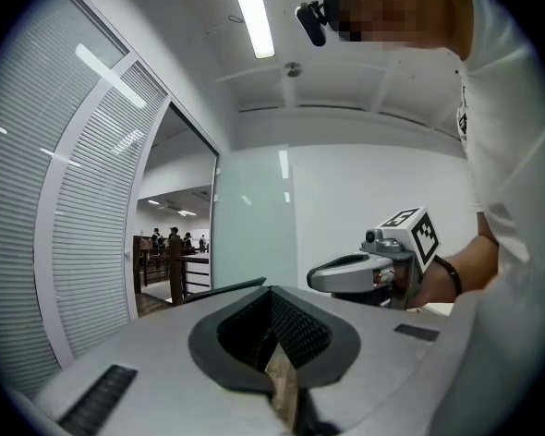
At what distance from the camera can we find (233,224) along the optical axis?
1655 millimetres

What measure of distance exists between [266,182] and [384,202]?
1.679 metres

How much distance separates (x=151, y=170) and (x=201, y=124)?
2723 millimetres

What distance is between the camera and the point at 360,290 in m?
0.135

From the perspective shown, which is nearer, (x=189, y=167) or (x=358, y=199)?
(x=358, y=199)

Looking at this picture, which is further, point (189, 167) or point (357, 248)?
point (189, 167)

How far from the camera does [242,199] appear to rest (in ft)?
5.575

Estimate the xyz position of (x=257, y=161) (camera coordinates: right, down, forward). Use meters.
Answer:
(-0.201, -0.760, 1.768)

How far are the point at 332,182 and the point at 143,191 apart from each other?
4.244m

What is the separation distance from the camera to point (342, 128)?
208.3 centimetres

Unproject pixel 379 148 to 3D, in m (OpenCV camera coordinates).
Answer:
(1.774, -1.147, 1.841)

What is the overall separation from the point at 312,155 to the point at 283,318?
7.237 ft

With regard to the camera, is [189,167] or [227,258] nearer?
[227,258]

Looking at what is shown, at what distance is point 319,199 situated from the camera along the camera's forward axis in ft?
5.960

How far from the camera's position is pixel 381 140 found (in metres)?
1.929

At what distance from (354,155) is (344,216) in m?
1.003

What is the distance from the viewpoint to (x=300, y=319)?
2.90 inches

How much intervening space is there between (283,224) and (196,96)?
1880mm

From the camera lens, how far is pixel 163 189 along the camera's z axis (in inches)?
102.90

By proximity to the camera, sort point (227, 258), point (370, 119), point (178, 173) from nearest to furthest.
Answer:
point (227, 258), point (370, 119), point (178, 173)

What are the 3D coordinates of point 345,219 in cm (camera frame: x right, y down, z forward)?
(96.6, 2.0, 171.8)

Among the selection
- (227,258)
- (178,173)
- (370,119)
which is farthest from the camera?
(178,173)

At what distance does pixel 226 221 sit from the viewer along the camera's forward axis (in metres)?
1.660
